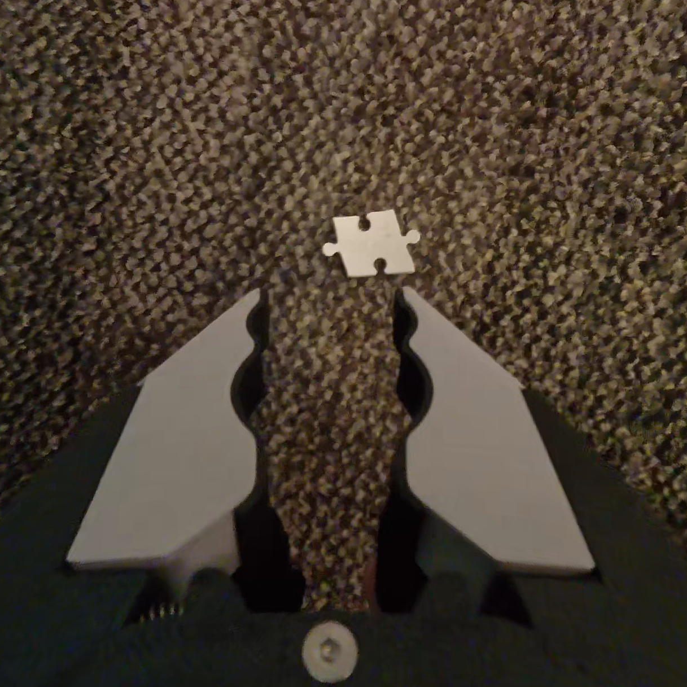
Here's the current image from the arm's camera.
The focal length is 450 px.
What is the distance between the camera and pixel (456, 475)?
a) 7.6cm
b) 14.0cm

a)

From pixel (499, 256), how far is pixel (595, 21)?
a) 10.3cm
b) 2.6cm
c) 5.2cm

a)

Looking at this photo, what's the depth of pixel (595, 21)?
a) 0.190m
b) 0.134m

a)

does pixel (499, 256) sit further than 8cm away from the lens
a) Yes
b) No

a)

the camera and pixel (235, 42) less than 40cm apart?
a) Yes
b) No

a)

